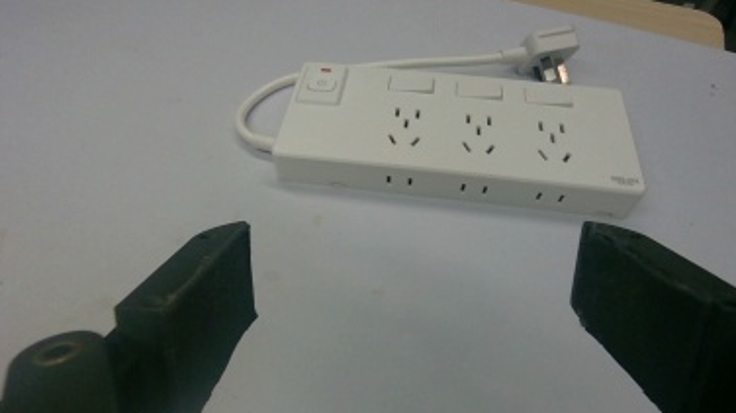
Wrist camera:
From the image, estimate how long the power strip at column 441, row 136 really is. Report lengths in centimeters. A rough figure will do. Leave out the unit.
21
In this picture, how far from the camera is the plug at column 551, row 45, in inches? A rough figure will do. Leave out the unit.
11
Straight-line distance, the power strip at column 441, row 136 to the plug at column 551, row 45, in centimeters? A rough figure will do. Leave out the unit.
11
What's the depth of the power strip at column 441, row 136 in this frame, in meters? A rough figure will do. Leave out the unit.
0.25
